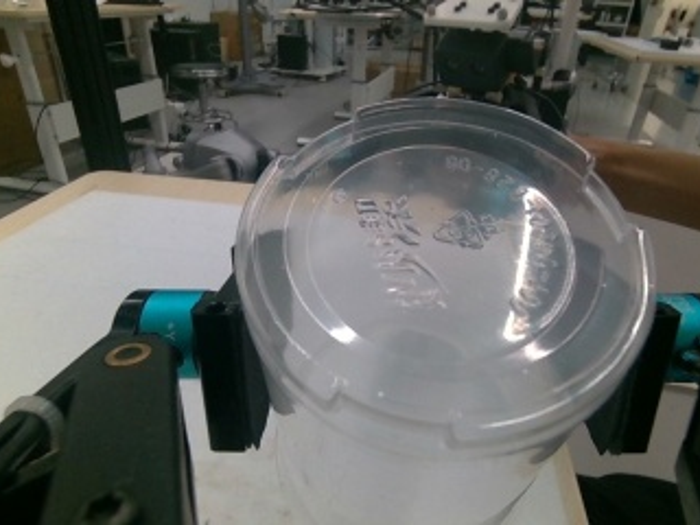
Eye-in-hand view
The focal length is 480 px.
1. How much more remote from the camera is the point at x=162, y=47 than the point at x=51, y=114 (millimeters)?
1501 mm.
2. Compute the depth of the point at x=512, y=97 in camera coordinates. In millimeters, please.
281 mm.
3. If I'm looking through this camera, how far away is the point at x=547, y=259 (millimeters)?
79 mm.
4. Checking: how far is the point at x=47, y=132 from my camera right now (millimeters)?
1907 mm.
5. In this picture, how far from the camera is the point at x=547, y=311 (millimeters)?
74 mm.
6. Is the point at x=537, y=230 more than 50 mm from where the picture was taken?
Yep.
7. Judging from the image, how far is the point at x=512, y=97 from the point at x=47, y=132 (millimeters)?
2116 mm.
